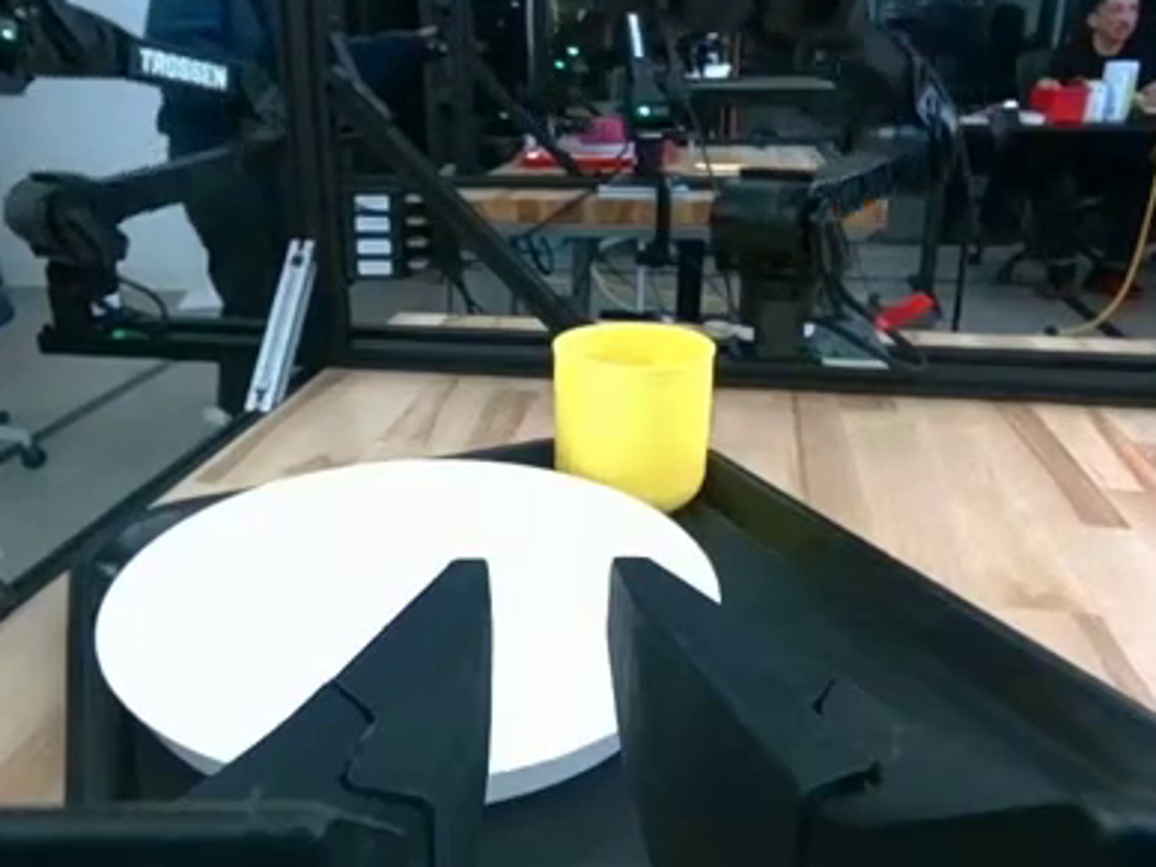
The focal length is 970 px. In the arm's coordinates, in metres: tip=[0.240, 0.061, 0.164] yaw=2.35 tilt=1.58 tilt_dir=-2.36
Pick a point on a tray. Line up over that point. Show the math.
Tray: pixel (1068, 743)
Where the gripper would land: below the image
Gap right in the image ≈ 0.186 m
Gap up in the image ≈ 0.188 m
Image right, in the arm's axes = (cos(yaw), sin(yaw)) = (cos(2.35), sin(2.35)) = (-0.703, 0.711)
Image up, in the arm's axes = (-sin(yaw), cos(yaw)) = (-0.711, -0.703)
Move = gap right × image right + gap up × image up = 0.186 × (-0.703, 0.711) + 0.188 × (-0.711, -0.703) = (-0.264, 0.000) m
Target = tip + move = (0.240, 0.061) + (-0.264, 0.000) = (-0.024, 0.061) m
Length of the move = √((-0.264)² + 0.000²) = 0.264 m
Lined up already (within 0.02 m)? 0.264 ≥ 0.02, so no
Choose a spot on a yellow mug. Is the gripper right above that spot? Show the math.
Yellow mug: pixel (612, 436)
Where the gripper would land: below the image
Gap right in the image ≈ 0.049 m
Gap up in the image ≈ 0.390 m
Image right, in the arm's axes = (cos(yaw), sin(yaw)) = (cos(2.35), sin(2.35)) = (-0.703, 0.711)
Image up, in the arm's axes = (-sin(yaw), cos(yaw)) = (-0.711, -0.703)
Move = gap right × image right + gap up × image up = 0.049 × (-0.703, 0.711) + 0.390 × (-0.711, -0.703) = (-0.312, -0.239) m
Target = tip + move = (0.240, 0.061) + (-0.312, -0.239) = (-0.072, -0.178) m
Length of the move = √((-0.312)² + (-0.239)²) = 0.393 m
Lined up (within 0.02 m)? 0.393 ≥ 0.02, so no
